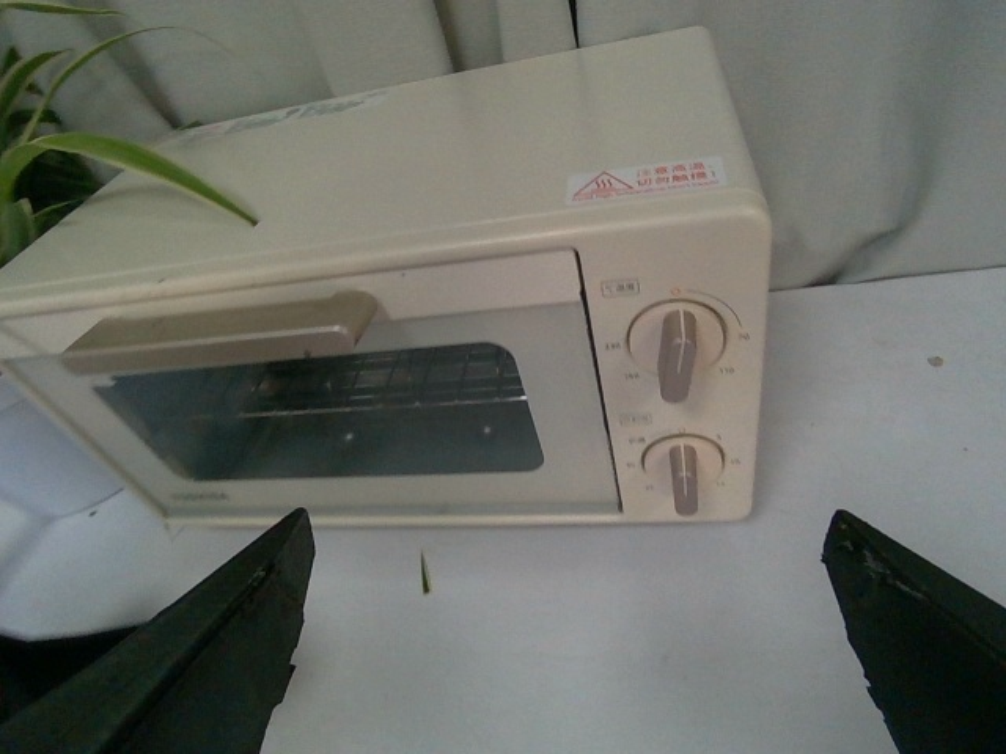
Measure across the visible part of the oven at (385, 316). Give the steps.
Actual span ~ 25.1 cm
Opposite edges: (383, 90), (388, 522)
Span in the image = sqrt((388 - 383)**2 + (522 - 90)**2) = 432 px
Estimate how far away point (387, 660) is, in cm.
32.4
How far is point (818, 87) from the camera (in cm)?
34.9
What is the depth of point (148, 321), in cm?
25.4
